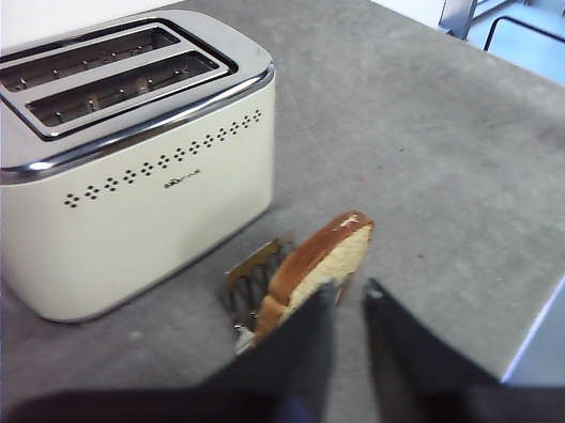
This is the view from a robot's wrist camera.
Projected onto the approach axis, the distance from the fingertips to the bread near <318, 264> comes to 0.170 m.
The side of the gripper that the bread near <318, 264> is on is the left.
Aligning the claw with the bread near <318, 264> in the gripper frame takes 0.021 m to the left and 0.082 m down.
